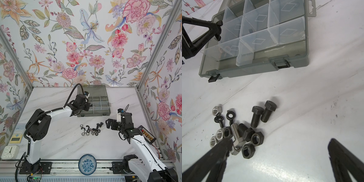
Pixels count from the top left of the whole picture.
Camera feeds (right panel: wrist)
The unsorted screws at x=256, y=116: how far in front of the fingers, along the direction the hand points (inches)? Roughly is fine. 4 in
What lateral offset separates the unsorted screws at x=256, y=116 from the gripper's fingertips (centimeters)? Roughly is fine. Left by 4 cm
